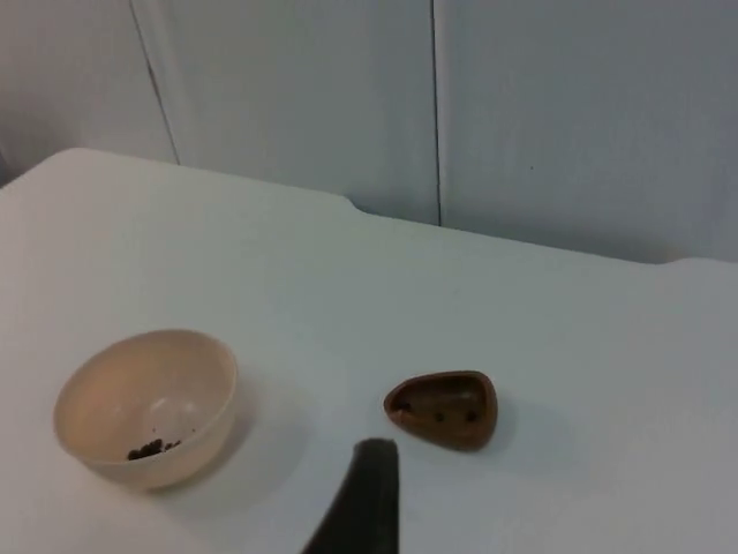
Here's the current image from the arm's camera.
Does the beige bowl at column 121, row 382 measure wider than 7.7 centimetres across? yes
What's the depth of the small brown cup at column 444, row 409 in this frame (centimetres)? approximately 59.2 centimetres
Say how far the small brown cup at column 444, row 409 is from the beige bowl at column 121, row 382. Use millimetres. approximately 283 millimetres
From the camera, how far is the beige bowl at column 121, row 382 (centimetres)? approximately 62.0 centimetres
